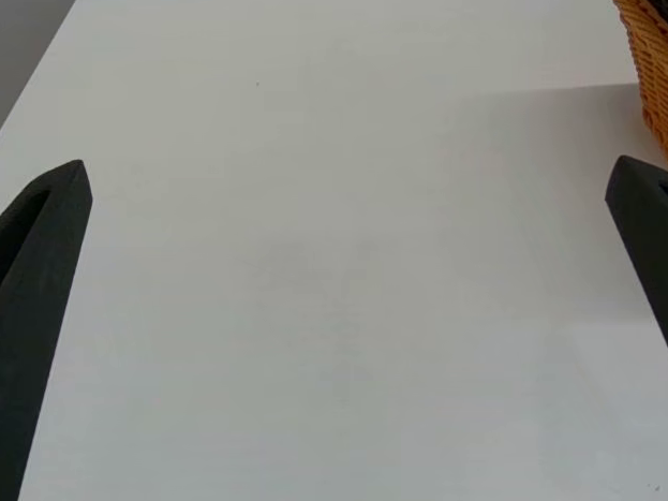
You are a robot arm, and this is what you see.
What's the distance from my viewpoint to the spot at pixel 19,293? [cm]
=> 8.6
Estimate the distance from the camera to the spot at pixel 459,201. [cm]
=> 41.7
Tell me the distance from the viewpoint to the spot at pixel 248,440. [cm]
=> 31.2
Roughly how far is the spot at pixel 19,293 from the spot at pixel 248,440 in the actual scene? [cm]
=> 23.9
